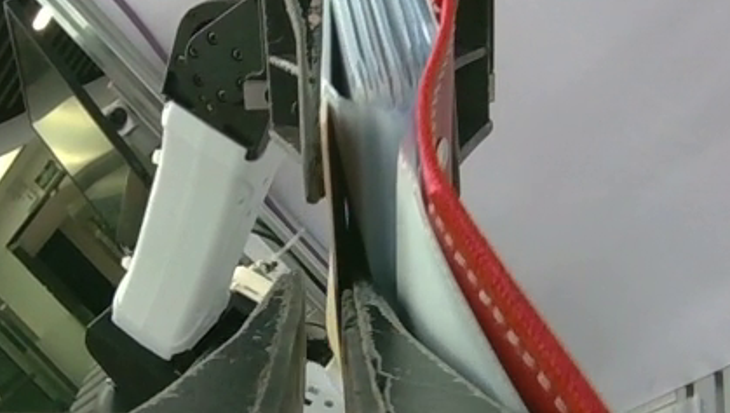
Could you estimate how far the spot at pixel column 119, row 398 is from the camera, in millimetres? approximately 491 mm
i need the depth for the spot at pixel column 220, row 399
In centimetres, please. approximately 8.3 cm
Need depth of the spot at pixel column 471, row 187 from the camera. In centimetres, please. approximately 72.2 cm
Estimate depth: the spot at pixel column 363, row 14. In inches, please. approximately 6.1 in
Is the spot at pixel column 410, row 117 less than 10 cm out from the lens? no
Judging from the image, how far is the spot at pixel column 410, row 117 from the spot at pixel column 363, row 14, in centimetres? approximately 2.8 cm
